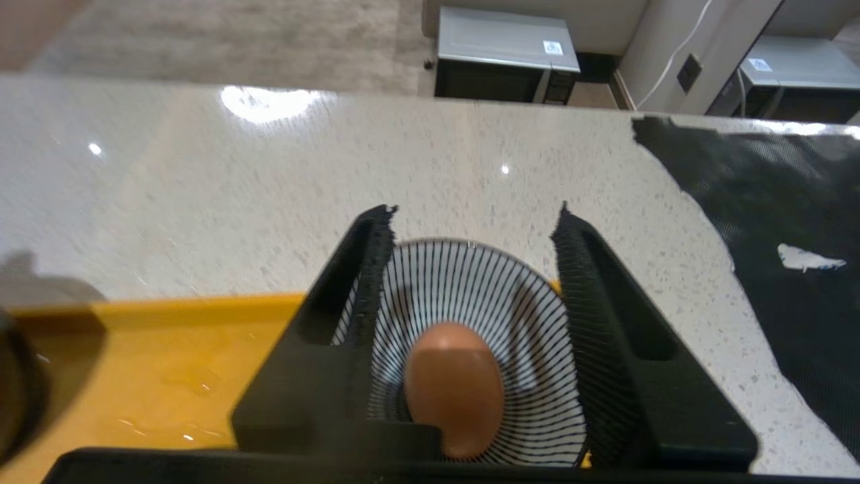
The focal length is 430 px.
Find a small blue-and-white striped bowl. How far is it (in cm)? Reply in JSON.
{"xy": [471, 281], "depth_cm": 18.6}
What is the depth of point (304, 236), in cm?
25.3
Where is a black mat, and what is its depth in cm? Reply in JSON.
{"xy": [773, 201], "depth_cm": 31.3}
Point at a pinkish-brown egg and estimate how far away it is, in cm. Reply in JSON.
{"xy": [454, 386], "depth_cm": 15.9}
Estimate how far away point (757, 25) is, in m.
1.065
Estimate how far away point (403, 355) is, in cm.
18.1
